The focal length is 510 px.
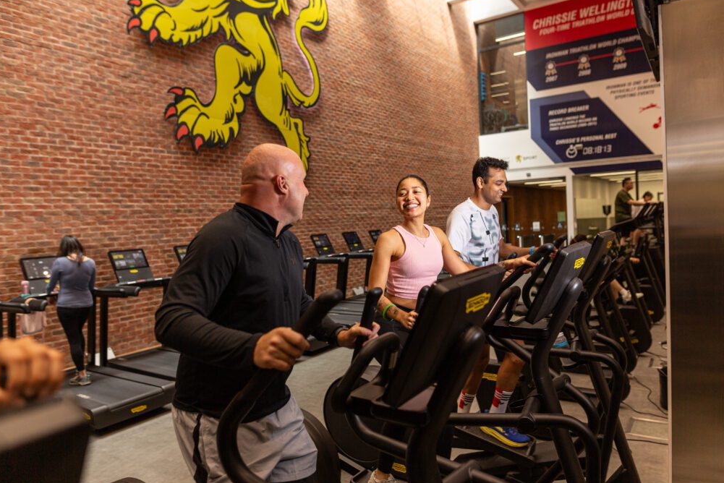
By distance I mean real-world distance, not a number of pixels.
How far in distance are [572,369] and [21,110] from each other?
18.6ft

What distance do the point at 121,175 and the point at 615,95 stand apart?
967 cm

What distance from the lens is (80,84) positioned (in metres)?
5.30

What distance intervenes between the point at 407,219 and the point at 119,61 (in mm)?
4471

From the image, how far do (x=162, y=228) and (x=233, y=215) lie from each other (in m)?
4.90

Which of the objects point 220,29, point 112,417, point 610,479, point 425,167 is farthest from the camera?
point 425,167

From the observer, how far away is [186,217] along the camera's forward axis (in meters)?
6.36

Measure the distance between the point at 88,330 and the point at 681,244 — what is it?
16.2ft

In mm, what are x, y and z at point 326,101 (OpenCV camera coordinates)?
(-598, -2368, 8619)

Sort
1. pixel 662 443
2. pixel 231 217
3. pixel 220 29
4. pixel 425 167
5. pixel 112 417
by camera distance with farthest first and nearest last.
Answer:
pixel 425 167 > pixel 220 29 > pixel 112 417 > pixel 662 443 > pixel 231 217

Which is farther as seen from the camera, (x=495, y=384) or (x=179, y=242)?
(x=179, y=242)

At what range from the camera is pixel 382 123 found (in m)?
10.0

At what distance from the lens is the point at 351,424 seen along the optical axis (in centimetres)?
142

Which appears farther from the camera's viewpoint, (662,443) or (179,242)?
(179,242)

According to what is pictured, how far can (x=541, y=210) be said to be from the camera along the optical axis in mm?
12580

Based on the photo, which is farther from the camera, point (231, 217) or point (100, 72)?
point (100, 72)

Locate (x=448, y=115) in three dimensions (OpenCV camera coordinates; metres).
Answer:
(2.05, -3.00, 12.10)

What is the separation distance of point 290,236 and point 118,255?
4197 mm

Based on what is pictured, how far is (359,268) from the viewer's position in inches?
372

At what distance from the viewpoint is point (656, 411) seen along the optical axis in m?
3.58

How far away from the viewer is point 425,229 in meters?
2.92

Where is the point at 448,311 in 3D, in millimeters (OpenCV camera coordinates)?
(173, 142, 1021)

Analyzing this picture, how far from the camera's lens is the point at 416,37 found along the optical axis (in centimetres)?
1114
